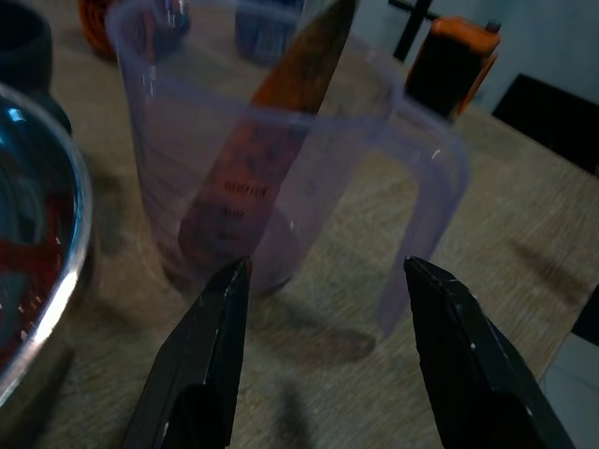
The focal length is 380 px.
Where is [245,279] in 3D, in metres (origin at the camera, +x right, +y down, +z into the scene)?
(-0.015, 0.014, 0.101)

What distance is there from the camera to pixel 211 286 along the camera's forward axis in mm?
88

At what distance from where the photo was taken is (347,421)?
0.132m

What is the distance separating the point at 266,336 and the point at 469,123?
0.331m

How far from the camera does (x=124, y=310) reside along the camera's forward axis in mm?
139

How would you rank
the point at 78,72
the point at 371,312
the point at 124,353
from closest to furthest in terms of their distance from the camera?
the point at 124,353, the point at 371,312, the point at 78,72

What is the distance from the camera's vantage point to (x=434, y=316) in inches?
3.39

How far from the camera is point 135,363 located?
0.126 m

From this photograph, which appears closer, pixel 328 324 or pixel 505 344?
pixel 505 344

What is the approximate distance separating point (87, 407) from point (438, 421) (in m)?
0.102

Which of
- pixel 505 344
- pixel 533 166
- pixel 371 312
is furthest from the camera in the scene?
pixel 533 166

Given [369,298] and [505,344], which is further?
[369,298]

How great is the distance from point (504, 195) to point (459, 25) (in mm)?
164

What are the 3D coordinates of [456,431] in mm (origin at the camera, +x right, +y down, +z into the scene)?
(31, 40, 73)

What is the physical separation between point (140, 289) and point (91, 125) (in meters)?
0.119

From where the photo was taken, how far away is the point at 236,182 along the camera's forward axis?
0.369ft

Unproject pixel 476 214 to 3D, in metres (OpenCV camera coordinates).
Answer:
(0.121, -0.008, 0.256)

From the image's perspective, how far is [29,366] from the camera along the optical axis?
0.068 m

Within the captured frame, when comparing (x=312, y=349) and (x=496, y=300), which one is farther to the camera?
(x=496, y=300)

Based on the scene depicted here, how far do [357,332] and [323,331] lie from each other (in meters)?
0.016

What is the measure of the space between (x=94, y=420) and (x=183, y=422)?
2.69 inches

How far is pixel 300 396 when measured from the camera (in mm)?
134

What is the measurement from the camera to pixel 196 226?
131 millimetres
